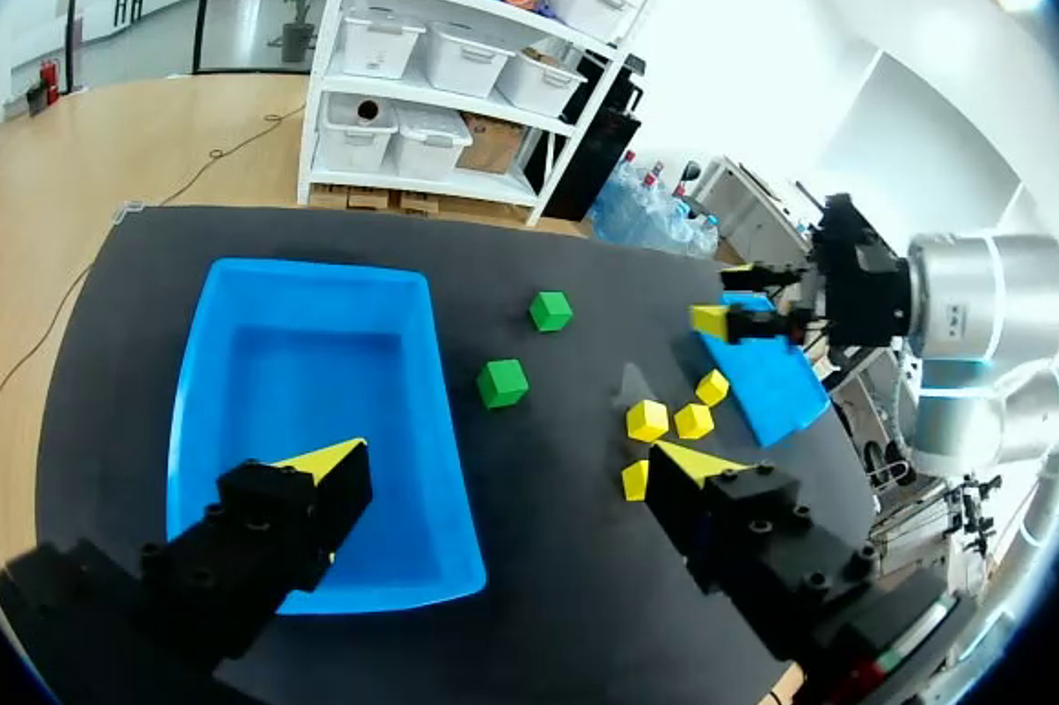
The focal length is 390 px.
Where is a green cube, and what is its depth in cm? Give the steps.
Pixel: (503, 384)
Edges: (479, 390), (524, 375)
Size in pixels = sqrt((524 - 479)**2 + (390 - 375)**2) = 47 px
True size ~ 4.0 cm
Depth = focal length * true size / size in pixels = 390 * 4.0 / 47 = 33.2 cm
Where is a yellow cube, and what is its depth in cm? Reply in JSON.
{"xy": [649, 415], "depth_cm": 34.5}
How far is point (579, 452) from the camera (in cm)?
32.7
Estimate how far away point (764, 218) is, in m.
2.495
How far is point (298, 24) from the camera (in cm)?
192.4
